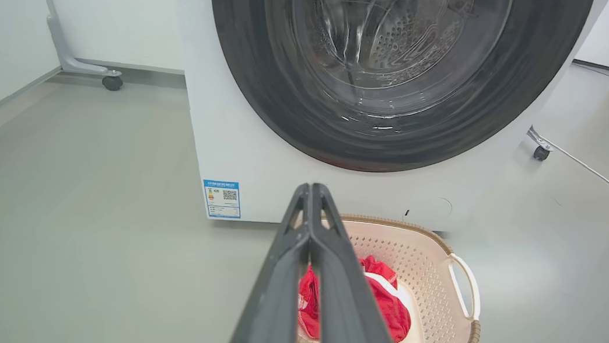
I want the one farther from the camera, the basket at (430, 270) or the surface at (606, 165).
The surface at (606, 165).
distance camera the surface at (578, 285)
Approx. 0.658 metres.
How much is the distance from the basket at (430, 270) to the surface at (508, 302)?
Approx. 0.256 metres.
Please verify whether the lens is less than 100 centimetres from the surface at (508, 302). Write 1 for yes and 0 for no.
1
